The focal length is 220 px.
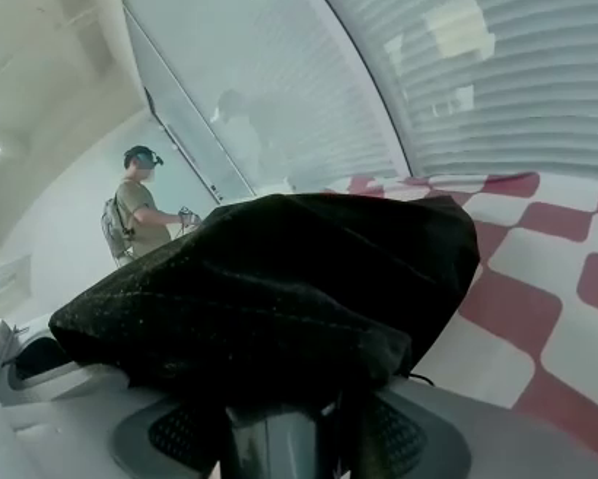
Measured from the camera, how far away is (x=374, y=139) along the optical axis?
0.458 metres

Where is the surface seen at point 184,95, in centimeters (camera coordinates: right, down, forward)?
(-69.5, -90.3, 115.8)

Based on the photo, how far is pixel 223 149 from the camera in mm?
1311

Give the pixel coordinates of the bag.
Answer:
[283,291]

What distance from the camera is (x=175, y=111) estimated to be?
5.122 ft

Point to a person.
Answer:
[137, 209]

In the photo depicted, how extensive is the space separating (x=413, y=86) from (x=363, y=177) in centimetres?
25.3

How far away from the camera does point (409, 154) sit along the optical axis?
1.359 ft

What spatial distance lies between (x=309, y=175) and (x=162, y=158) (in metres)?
2.800

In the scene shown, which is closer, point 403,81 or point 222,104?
point 403,81

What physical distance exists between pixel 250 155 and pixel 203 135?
2.094 ft

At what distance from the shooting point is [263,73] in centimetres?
57.0

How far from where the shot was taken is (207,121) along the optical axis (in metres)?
1.191

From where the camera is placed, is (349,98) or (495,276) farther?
(349,98)

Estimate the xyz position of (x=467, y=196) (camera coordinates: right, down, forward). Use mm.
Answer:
(259, -71, 293)

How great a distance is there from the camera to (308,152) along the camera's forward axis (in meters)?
0.689

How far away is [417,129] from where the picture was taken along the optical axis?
36.7cm

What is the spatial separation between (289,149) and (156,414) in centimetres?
80.3

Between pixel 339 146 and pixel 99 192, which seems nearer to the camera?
pixel 339 146
